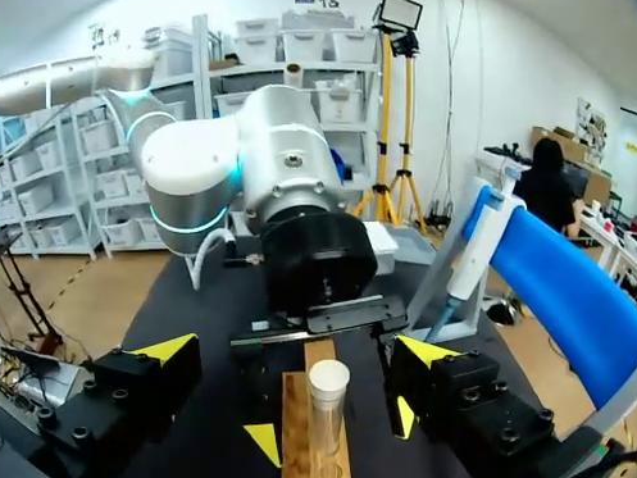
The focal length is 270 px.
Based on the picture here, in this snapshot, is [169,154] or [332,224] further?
[169,154]

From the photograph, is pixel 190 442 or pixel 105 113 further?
pixel 105 113

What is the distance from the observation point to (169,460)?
0.211m

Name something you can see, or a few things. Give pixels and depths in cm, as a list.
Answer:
- capped tube (327, 410): 13.1 cm

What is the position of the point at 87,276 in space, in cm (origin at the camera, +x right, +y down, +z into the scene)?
(-199.1, 31.7, 169.8)

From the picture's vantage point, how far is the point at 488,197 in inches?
8.90

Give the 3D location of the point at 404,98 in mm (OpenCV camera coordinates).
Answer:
(753, -1202, 2014)

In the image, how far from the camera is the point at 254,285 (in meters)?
0.540

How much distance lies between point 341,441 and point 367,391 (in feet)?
0.462

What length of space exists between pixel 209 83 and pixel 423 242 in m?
1.601

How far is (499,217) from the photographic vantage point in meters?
0.217

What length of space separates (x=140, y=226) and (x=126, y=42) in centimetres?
176.8

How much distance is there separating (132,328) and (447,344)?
0.567 m

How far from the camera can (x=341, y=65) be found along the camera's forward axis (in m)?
1.469

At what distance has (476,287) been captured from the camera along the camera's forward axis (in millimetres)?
364

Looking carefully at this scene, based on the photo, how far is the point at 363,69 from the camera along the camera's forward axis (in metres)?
1.486

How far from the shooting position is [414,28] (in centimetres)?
124.2

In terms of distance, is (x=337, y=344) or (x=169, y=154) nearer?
(x=169, y=154)
